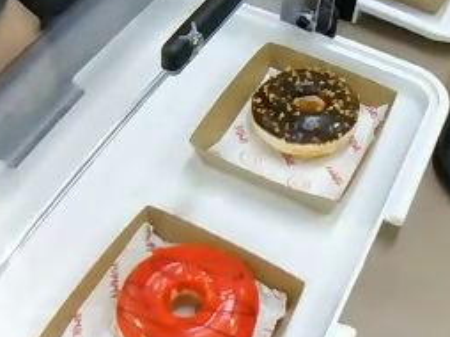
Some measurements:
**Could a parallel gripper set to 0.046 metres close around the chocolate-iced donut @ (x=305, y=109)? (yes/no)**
No.

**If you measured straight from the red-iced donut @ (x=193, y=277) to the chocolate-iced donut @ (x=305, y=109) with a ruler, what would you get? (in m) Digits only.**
0.187

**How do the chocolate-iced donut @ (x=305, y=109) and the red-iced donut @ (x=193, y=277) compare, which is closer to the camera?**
red-iced donut

